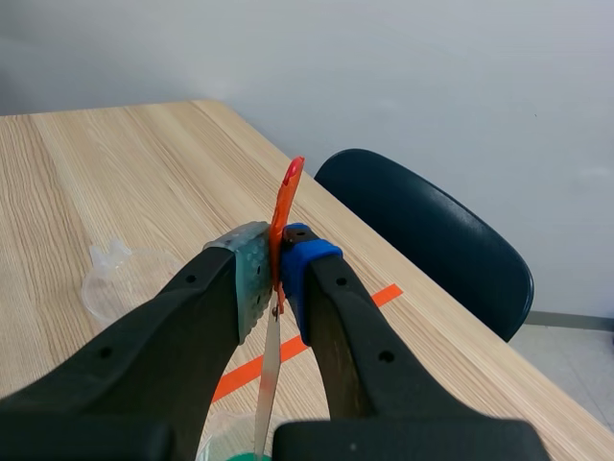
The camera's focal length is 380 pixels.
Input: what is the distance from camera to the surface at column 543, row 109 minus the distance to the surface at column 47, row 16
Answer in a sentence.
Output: The distance from the camera to the surface at column 543, row 109 minus the distance to the surface at column 47, row 16 comes out to 16.0 cm.
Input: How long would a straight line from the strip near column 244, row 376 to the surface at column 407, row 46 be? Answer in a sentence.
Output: From the strip near column 244, row 376 to the surface at column 407, row 46 it is 76.8 cm.
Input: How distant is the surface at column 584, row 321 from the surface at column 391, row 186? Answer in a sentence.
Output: Measured point to point, the surface at column 391, row 186 and the surface at column 584, row 321 are 127.7 cm apart.
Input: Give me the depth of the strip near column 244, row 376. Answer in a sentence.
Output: The distance between the lens and the strip near column 244, row 376 is 39.4 cm.
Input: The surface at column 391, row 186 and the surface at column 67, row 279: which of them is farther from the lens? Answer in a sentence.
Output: Of the pair the surface at column 391, row 186 and the surface at column 67, row 279, the one farther out is the surface at column 391, row 186.
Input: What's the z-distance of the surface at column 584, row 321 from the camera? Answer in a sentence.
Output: The surface at column 584, row 321 has a depth from the camera of 144.0 cm.
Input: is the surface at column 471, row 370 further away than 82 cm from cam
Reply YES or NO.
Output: NO
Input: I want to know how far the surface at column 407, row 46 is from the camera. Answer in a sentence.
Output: Seen from the camera, the surface at column 407, row 46 lies at a depth of 83.4 cm.
